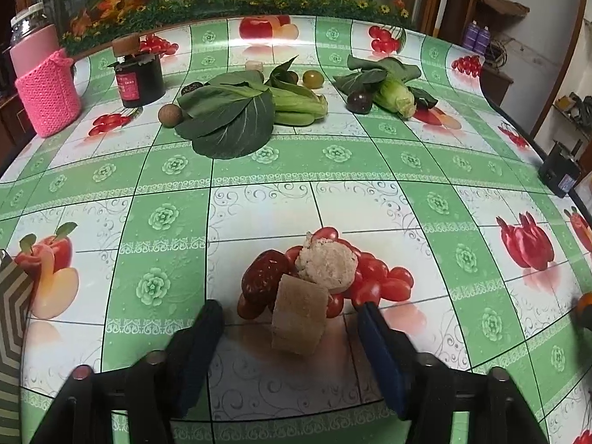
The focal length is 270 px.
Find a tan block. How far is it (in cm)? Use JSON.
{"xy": [300, 321], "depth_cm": 10.5}
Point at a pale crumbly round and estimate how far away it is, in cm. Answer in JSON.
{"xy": [327, 264], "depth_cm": 12.8}
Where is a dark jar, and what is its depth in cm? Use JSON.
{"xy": [138, 79], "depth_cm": 22.6}
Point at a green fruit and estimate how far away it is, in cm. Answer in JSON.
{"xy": [313, 79], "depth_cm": 27.7}
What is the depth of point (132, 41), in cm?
19.5
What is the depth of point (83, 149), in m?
0.206
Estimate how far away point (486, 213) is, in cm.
18.5
